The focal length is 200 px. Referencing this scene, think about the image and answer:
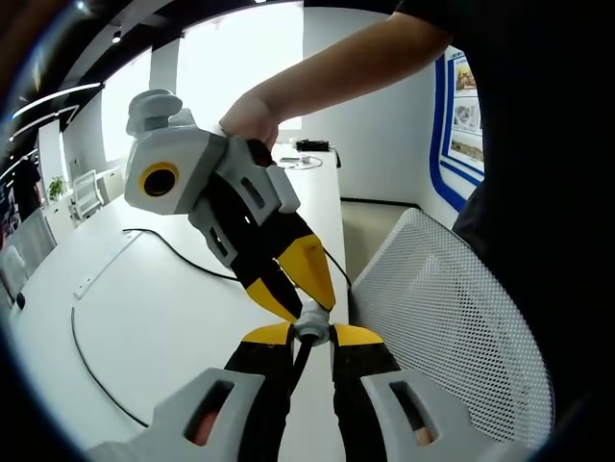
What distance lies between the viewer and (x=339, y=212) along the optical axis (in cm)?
56.9

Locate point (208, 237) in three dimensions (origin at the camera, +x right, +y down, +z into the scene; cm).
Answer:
(-8.3, 0.3, 14.9)

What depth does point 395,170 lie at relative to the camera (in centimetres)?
220.6

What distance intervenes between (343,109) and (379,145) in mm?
577

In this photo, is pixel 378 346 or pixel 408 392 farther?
pixel 378 346

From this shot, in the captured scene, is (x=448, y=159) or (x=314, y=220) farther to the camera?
(x=448, y=159)

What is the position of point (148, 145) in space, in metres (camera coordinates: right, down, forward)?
(-0.092, -0.049, 0.079)

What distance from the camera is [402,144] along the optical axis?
6.603ft

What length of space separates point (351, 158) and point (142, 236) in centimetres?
220.5

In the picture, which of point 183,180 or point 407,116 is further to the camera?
point 407,116

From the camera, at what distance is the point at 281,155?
1301 mm

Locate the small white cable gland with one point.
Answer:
(311, 321)

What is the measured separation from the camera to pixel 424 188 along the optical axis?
2.188m

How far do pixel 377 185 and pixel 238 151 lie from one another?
2.446 m

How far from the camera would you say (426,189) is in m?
2.140

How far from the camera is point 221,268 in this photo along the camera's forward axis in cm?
35.5

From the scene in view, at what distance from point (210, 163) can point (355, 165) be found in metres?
2.341

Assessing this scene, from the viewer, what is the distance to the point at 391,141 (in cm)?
201.9
